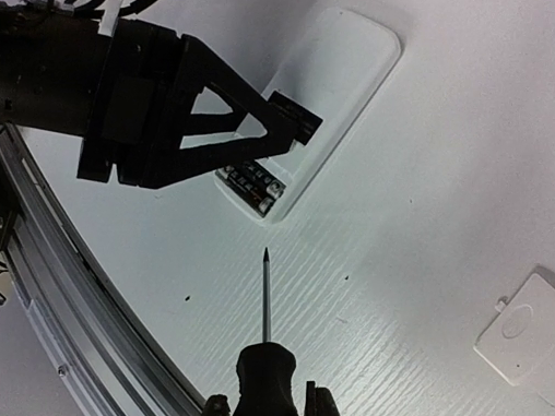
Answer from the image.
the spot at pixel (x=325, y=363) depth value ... 19.7 cm.
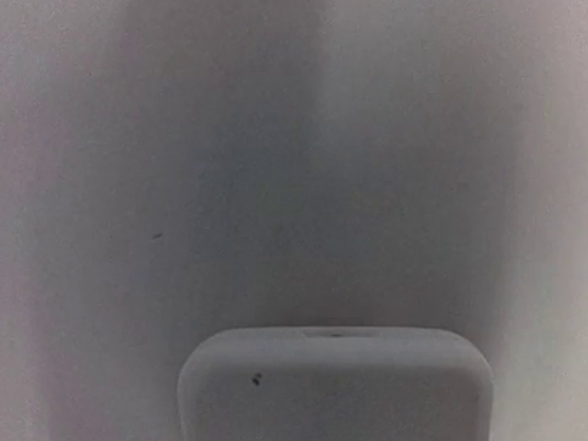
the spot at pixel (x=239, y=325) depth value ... 10.3 cm.
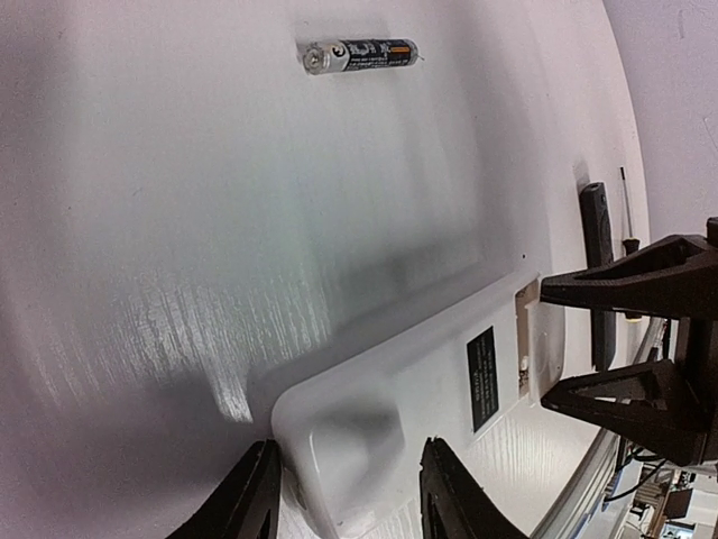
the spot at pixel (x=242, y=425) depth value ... 9.2 cm.
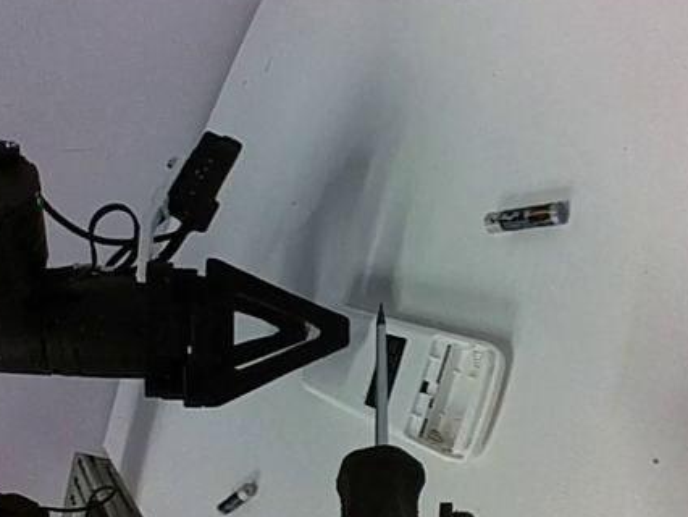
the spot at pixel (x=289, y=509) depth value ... 32.1 cm.
